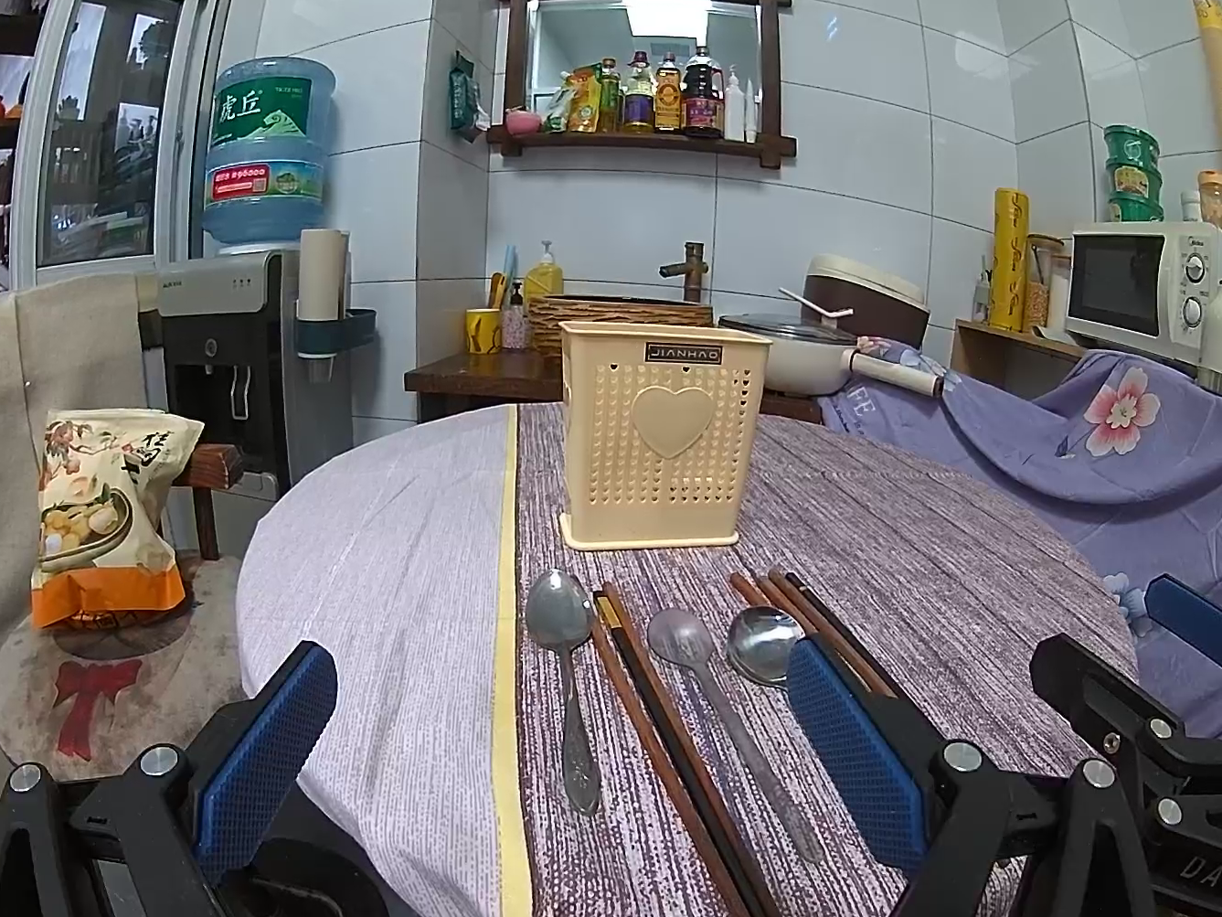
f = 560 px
(1) Suppose someone at the camera is told the grey spoon located at <764, 634> is leftward of the metal spoon located at <556, 614>. Were they told the truth?
Solution: no
(2) From the viewpoint of someone looking back toward the camera, is the snack bag located at <109, 465> on their right or left?
Solution: right
(3) If this image had been mistakenly mirrored left-to-right, on which side of the grey spoon located at <764, 634> would the metal spoon located at <556, 614> appear, left or right?
Solution: right
